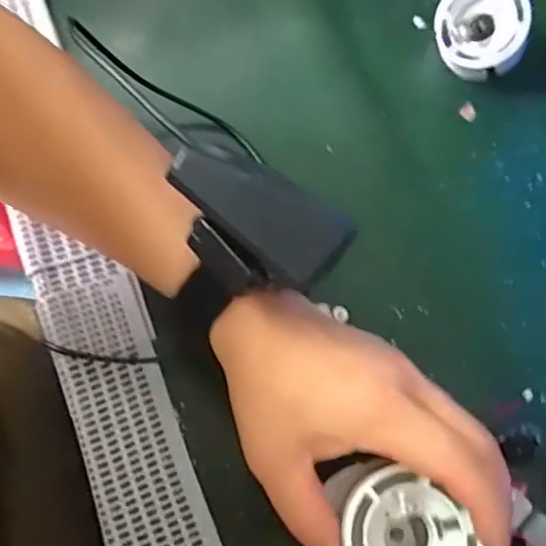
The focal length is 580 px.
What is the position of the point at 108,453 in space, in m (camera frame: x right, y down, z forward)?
(-0.085, 0.094, 0.296)

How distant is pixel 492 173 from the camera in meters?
0.369

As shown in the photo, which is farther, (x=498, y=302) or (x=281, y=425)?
(x=498, y=302)

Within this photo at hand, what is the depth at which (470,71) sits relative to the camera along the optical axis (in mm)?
384

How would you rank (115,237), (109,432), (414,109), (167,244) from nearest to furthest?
1. (167,244)
2. (115,237)
3. (109,432)
4. (414,109)

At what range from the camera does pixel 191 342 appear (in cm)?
38.4

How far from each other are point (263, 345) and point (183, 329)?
7.09 inches

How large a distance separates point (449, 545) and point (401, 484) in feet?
0.108

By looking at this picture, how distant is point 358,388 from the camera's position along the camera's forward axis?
205 mm

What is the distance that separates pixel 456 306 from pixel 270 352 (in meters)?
0.162

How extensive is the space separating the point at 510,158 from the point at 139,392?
0.266m

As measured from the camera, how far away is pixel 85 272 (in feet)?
1.095

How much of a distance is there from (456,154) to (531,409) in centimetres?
16.5

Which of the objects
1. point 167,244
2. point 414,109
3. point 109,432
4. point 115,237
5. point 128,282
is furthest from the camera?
point 414,109

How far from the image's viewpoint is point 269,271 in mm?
222

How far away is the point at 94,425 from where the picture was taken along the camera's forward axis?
0.987 ft

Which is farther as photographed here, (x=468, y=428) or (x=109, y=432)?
(x=109, y=432)

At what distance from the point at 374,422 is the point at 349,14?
327 mm

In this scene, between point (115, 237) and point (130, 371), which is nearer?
point (115, 237)

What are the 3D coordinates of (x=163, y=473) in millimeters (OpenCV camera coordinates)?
(-56, 105, 294)

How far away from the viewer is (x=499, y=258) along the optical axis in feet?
1.164

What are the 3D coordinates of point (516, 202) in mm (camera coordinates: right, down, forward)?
(151, -41, 363)

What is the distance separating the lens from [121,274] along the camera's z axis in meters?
0.335
